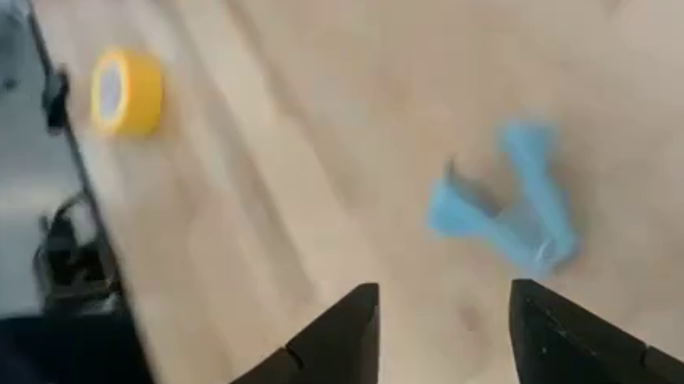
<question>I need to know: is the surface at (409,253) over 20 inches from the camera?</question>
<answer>No</answer>
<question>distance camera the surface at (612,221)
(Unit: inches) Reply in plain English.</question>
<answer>The camera sees the surface at (612,221) at a depth of 6.9 inches.</answer>
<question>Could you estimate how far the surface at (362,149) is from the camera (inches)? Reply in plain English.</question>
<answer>The z-distance from the camera to the surface at (362,149) is 10.2 inches.</answer>
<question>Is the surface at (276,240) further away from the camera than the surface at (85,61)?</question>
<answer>No</answer>
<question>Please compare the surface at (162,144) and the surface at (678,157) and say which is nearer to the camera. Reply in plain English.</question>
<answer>The surface at (162,144) and the surface at (678,157) differ in depth, and the closer of them is the surface at (678,157).</answer>
